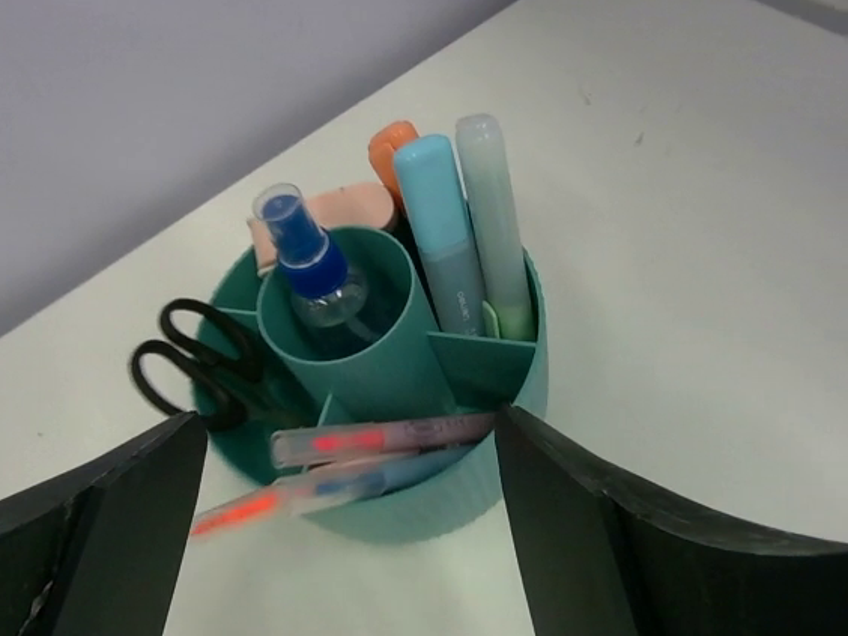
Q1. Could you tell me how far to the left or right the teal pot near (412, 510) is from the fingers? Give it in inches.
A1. Right 0.8 inches

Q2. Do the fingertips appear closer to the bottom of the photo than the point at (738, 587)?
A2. No

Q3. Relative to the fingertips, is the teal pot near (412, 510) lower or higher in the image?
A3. Lower

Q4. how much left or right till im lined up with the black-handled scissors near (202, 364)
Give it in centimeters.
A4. Left 6.1 centimeters

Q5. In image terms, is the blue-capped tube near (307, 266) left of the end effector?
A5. Yes

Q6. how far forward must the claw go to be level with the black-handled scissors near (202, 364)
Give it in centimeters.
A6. Approx. 6.6 centimeters

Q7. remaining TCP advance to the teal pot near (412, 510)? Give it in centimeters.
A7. Approx. 0.8 centimeters

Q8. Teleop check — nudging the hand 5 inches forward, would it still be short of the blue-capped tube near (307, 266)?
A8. No

